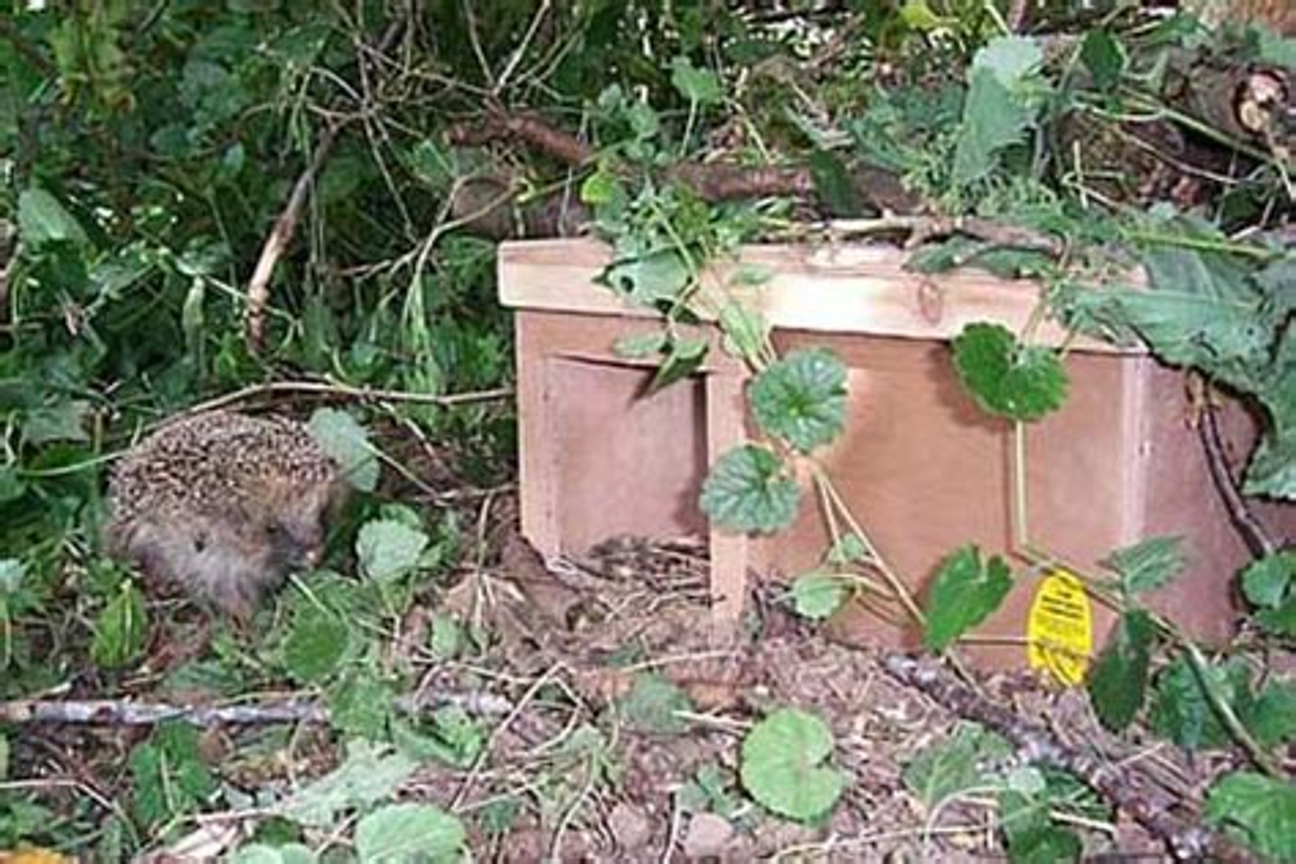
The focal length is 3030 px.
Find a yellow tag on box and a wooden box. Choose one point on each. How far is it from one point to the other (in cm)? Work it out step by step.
Yellow tag on box: pixel (1059, 630), depth: about 192.2 cm
Wooden box: pixel (884, 444), depth: about 202.5 cm
Offset across the image: about 15.6 cm
Depth offset = 202.5 - 192.2 = 10.3 cm
Straight-line distance = sqrt(offset across the image^2 + depth offset^2) = sqrt(15.6^2 + 10.3^2) = 18.7 cm
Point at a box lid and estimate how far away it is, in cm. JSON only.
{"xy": [799, 291], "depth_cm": 199.8}
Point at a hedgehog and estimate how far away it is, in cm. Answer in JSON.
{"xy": [222, 507], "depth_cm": 259.7}
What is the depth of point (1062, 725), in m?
1.865
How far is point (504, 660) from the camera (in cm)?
207.1
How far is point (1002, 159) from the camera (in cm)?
204.6
